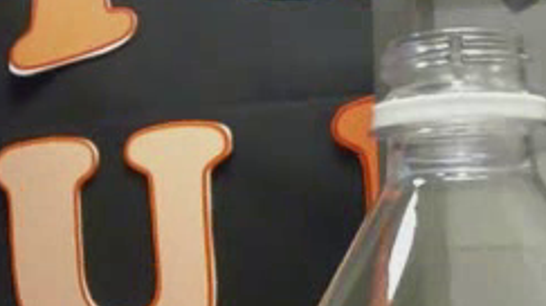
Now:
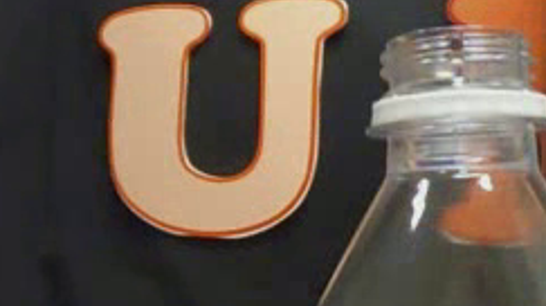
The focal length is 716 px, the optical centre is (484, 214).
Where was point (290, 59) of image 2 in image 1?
[179, 192]
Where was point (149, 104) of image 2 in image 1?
[48, 243]
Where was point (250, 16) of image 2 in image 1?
[135, 148]
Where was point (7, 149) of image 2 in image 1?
out of view
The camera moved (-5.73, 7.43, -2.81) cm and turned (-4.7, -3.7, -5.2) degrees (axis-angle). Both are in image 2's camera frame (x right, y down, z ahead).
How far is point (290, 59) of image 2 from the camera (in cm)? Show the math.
Same point in image 1: (179, 192)
Lens distortion: too large to triangulate
Estimated depth ≈ 75.5 cm
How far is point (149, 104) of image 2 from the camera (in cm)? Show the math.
Same point in image 1: (48, 243)
Lens distortion: too large to triangulate
Estimated depth ≈ 76.4 cm
